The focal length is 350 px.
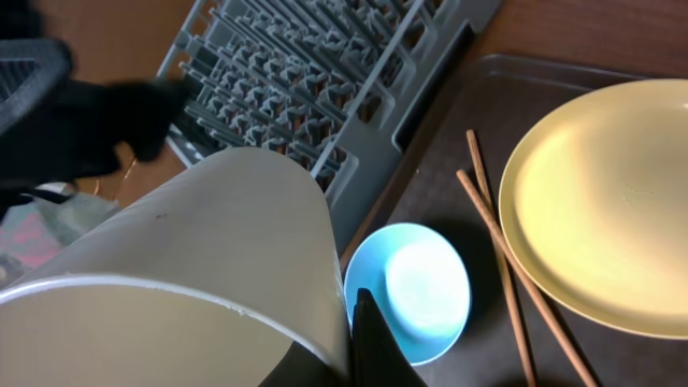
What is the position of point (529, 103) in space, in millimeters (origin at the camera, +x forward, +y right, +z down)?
(329, 179, -84)

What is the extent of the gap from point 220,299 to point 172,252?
15 mm

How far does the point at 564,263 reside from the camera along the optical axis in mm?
277

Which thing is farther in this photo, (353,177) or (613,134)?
(353,177)

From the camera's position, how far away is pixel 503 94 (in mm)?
346

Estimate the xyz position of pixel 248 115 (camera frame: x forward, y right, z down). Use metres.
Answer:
(0.528, -0.139, -0.115)

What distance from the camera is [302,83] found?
50.3cm

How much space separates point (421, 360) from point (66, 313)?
0.264 metres

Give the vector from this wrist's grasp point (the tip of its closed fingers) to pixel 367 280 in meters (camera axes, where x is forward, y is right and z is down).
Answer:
(0.259, 0.027, 0.055)

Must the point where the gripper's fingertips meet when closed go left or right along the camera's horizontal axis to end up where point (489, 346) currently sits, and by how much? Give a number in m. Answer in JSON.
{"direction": "right", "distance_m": 0.126}

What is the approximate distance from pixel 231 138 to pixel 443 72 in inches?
13.15

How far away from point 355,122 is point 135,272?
0.287 metres

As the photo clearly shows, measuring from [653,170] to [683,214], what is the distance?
36mm

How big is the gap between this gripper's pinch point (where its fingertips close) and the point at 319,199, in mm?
46

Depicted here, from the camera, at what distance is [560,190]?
29.2 cm

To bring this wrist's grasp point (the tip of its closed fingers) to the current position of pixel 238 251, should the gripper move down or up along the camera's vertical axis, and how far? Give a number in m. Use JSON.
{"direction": "up", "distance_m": 0.022}

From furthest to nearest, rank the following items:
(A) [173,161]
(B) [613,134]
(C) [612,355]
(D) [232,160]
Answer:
(A) [173,161]
(B) [613,134]
(C) [612,355]
(D) [232,160]

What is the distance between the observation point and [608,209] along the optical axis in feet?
0.884

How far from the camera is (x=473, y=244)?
0.324 metres

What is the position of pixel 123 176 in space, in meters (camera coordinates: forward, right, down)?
(0.847, -0.533, -0.037)

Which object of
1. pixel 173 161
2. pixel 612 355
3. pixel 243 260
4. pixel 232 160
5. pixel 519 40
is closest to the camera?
pixel 243 260

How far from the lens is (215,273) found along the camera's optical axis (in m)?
0.067

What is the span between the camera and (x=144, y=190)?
0.764 m

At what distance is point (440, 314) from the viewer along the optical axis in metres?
0.323

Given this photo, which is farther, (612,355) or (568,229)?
(568,229)

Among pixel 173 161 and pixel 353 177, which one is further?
pixel 173 161

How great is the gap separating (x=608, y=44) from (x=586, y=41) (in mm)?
18
